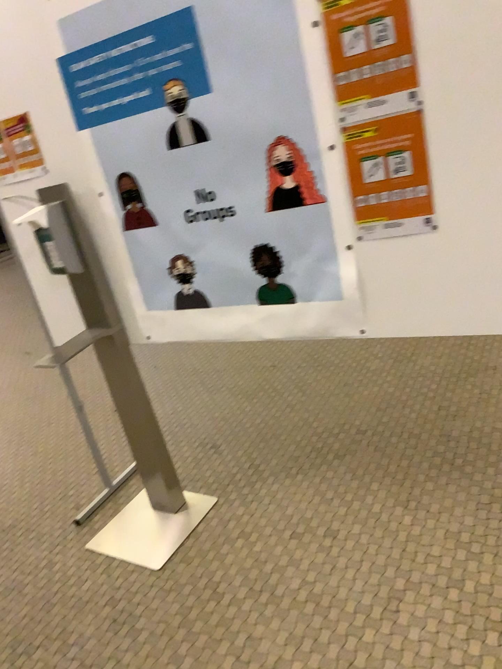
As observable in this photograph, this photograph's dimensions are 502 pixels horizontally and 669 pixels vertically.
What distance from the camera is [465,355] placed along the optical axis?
2871 mm

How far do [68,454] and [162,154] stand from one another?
6.44 ft

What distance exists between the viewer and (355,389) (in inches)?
114

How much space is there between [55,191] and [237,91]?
30.4 inches

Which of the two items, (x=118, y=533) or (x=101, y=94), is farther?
(x=118, y=533)

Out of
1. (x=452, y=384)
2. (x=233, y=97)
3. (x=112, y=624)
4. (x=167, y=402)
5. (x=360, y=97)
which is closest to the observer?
(x=360, y=97)

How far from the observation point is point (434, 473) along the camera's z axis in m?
2.13

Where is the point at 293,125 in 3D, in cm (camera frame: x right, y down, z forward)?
(11, -53, 145)

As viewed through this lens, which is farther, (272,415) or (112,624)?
(272,415)

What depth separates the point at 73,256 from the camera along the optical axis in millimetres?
1915

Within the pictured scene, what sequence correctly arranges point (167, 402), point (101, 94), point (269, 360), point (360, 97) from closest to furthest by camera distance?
point (360, 97), point (101, 94), point (167, 402), point (269, 360)

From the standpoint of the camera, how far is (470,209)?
1.34 meters

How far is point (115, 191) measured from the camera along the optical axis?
70.4 inches

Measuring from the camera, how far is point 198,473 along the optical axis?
2.52 m

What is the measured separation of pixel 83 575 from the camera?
81.7 inches

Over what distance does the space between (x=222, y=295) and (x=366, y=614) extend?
1.05m

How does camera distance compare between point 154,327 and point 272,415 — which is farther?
point 272,415

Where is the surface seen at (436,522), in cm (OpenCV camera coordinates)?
(64, 67, 189)

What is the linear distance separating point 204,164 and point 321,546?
133 cm

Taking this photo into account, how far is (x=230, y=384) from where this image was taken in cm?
333

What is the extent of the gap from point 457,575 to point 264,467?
0.96 metres

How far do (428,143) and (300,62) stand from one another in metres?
0.38

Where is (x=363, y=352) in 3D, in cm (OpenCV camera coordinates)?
(67, 15, 329)
